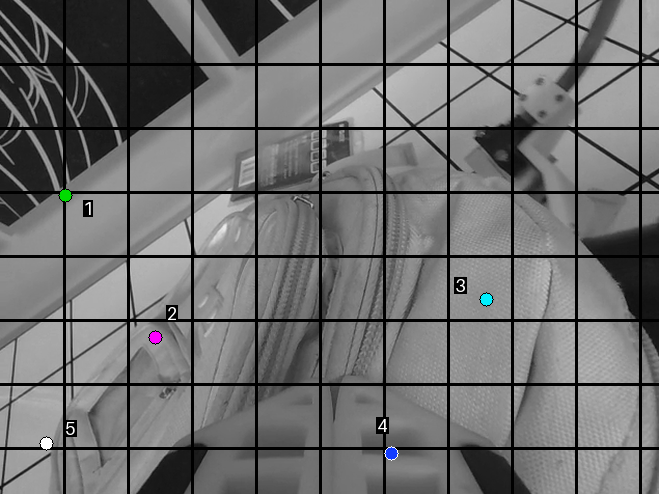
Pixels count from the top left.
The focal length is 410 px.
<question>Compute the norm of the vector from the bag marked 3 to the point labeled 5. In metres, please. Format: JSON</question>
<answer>{"result_m": 0.53}</answer>
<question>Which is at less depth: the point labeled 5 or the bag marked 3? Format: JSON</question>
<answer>{"result": "bag marked 3"}</answer>
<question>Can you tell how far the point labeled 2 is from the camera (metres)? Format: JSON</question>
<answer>{"result_m": 0.35}</answer>
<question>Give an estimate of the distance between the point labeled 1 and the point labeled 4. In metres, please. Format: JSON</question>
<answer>{"result_m": 0.55}</answer>
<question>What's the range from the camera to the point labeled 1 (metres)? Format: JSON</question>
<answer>{"result_m": 0.50}</answer>
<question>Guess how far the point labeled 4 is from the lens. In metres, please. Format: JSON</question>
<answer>{"result_m": 0.07}</answer>
